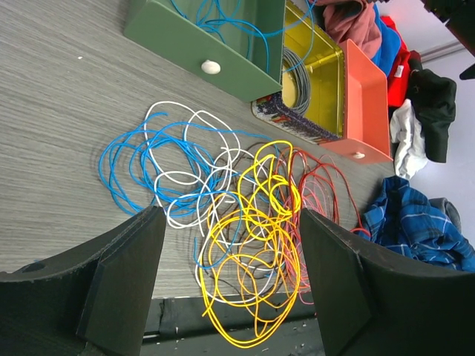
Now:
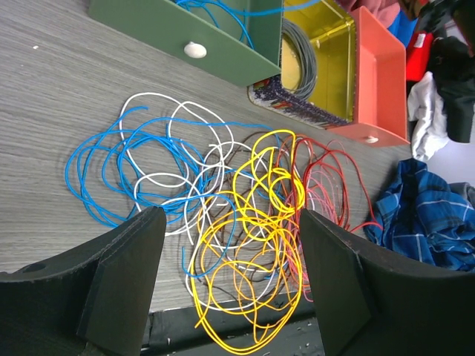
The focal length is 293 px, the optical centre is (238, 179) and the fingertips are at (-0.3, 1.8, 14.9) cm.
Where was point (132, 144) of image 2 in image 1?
[153, 144]
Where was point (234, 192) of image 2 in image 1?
[239, 193]
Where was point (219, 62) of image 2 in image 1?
[229, 78]
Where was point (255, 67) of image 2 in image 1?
[260, 83]
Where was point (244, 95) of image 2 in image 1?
[248, 109]
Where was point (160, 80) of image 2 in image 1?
[178, 91]
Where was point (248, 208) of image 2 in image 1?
[250, 208]
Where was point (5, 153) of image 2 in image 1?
[50, 144]
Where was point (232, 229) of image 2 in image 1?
[237, 227]
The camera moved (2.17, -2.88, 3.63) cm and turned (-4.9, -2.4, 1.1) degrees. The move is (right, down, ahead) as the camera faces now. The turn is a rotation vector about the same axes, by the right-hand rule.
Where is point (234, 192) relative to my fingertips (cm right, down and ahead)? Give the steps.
In image 1: (239, 193)
Lens distortion: small
Corrected for the turn = (239, 193) rotated by (4.9, 2.4, -1.1) degrees = (251, 168)
Shift in y = 168 - 192 = -24 px
Pixels from centre = 168 - 179 = -11 px
Depth = (focal length * move down - pixels from centre * move ahead) / shift = (293 * (-2.88) - (-11) * 3.63) / (-24) = (-843.84 - (-39.93)) / (-24) = -803.91 / (-24) = 33.5 cm
Right of the camera = (x - centre x) * depth / focal length = (234 - 238) * 33.5 / 293 = -0.5 cm
Down from the camera = (y - centre y) * depth / focal length = (192 - 179) * 33.5 / 293 = 1.5 cm
Offset = (right, down, depth) - fingertips = (-0.5, 1.5, 33.5) - (-0.3, 1.8, 14.9) = (-0.2, -0.3, 18.6) cm
Between the fingers? no
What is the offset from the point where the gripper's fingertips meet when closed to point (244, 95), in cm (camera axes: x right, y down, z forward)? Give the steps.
In image 1: (248, 109)
Lens distortion: small
Corrected for the turn = (248, 109) rotated by (4.9, 2.4, -1.1) degrees = (259, 81)
Shift in x = 259 - 244 = 15 px
Pixels from centre = 259 - 238 = 21 px
Depth = (focal length * move right - pixels from centre * move ahead) / shift = (293 * 2.17 - 21 * 3.63) / 15 = (635.81 - 76.23) / 15 = 559.58 / 15 = 37.3 cm
Right of the camera = (x - centre x) * depth / focal length = (244 - 238) * 37.3 / 293 = 0.8 cm
Down from the camera = (y - centre y) * depth / focal length = (95 - 179) * 37.3 / 293 = -10.7 cm
Offset = (right, down, depth) - fingertips = (0.8, -10.7, 37.3) - (-0.3, 1.8, 14.9) = (1.1, -12.5, 22.4) cm
Between the fingers? no
